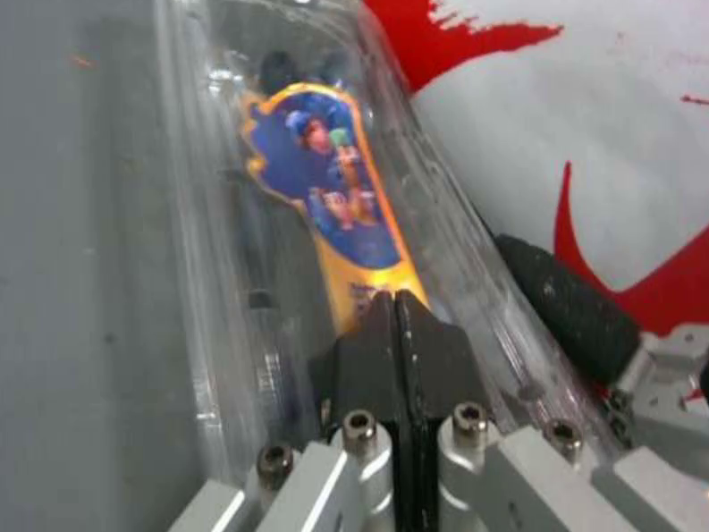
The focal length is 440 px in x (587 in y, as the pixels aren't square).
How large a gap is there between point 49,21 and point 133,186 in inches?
2.38

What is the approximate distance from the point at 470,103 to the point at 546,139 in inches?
1.96

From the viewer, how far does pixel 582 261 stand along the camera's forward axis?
8.59 inches

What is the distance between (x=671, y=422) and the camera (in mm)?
147

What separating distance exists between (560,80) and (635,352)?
0.103 meters

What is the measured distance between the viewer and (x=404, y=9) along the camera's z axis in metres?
0.281

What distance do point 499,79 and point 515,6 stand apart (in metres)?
0.027

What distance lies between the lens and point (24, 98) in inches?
5.13

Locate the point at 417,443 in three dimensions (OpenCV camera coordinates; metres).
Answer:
(0.015, 0.032, 0.102)

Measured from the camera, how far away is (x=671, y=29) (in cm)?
17.7

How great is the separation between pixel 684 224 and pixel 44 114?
24.1 cm

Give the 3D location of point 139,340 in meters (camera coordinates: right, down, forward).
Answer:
(-0.054, 0.014, 0.110)

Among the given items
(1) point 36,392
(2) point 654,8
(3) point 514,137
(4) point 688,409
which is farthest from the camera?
(3) point 514,137

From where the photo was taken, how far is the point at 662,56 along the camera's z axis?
18.0cm

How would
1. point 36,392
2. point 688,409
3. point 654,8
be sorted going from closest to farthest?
point 36,392 < point 688,409 < point 654,8

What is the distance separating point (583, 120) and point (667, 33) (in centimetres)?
3.9

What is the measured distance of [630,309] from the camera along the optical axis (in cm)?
20.4

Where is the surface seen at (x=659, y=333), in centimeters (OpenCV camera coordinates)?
(14.0, 2.3, 19.6)

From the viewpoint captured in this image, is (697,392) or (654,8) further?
(654,8)

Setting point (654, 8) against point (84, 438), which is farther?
point (654, 8)

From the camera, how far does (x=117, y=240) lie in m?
0.122

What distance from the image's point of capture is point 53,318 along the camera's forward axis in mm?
102

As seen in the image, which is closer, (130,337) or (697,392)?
(130,337)
